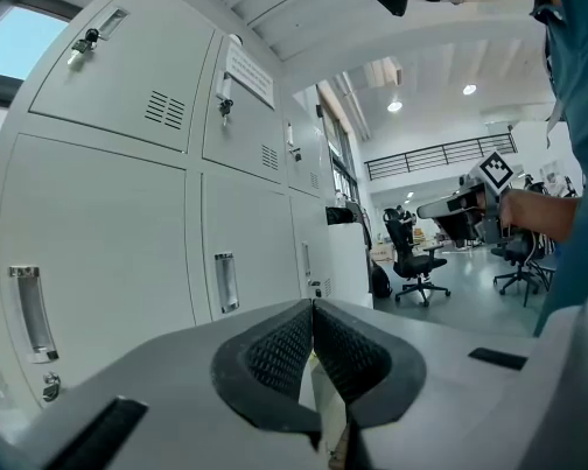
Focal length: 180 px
The range from the camera to the spot at (331, 329) is 0.1 meters.
The distance between the camera and the spot at (391, 145) comes out to 5.7 meters.
Along the camera's viewing axis, the spot at (298, 258) is 0.5 meters out.
